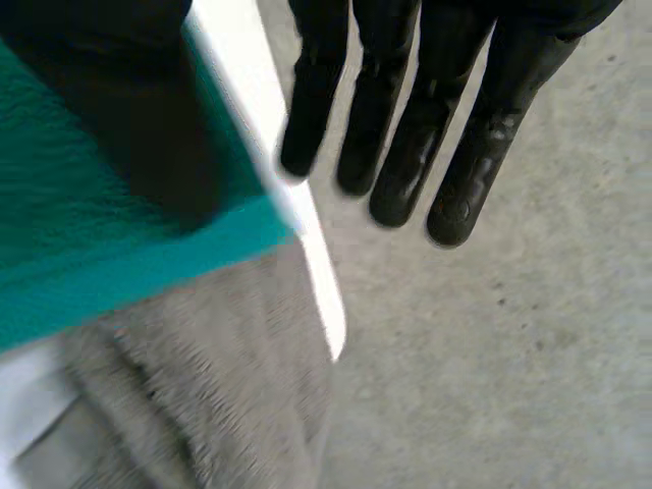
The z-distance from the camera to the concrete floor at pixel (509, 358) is 530 mm.
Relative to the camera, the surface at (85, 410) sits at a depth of 161 mm.
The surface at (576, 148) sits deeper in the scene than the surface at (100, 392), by 304 mm.
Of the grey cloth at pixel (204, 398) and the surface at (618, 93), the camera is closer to the grey cloth at pixel (204, 398).
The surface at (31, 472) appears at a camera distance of 145 mm.
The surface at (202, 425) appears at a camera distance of 143 mm.
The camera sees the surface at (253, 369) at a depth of 186 mm.
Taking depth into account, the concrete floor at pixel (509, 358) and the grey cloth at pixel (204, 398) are 493 mm apart.
